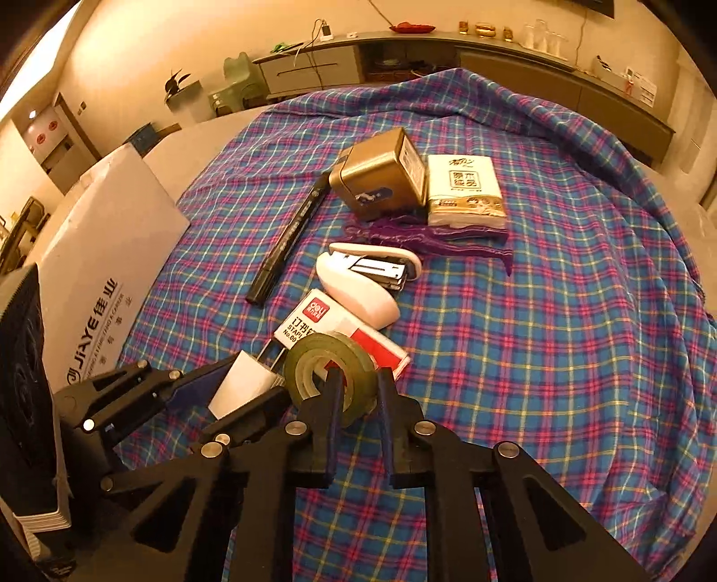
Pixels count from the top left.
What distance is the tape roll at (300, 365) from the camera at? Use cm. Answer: Roughly 13.2 cm.
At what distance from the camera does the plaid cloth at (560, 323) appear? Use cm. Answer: Roughly 13.8 cm from the viewpoint.
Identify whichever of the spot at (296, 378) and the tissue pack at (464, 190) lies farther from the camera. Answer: My answer is the tissue pack at (464, 190).
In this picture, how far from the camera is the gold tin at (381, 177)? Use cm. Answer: It's roughly 16.0 cm from the lens.
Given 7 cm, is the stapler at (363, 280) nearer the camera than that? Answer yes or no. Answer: no
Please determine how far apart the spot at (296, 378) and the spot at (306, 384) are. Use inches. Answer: My estimate is 0.2 in.
